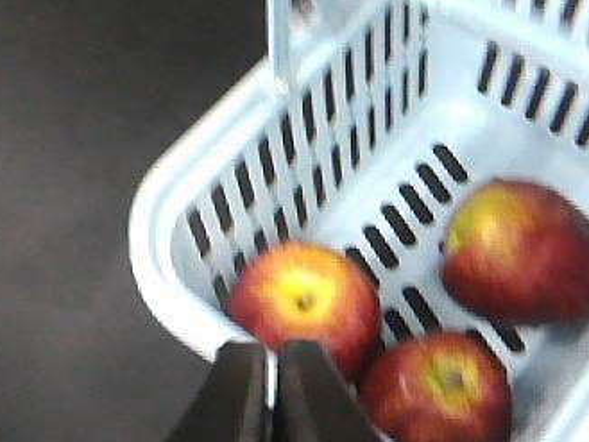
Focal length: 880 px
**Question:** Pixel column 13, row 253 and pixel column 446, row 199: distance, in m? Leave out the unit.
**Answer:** 0.257

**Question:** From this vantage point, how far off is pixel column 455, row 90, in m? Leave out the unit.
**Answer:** 0.540

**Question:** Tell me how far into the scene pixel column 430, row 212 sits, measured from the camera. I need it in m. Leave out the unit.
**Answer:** 0.519

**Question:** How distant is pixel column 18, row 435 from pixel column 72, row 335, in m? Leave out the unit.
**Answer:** 0.059

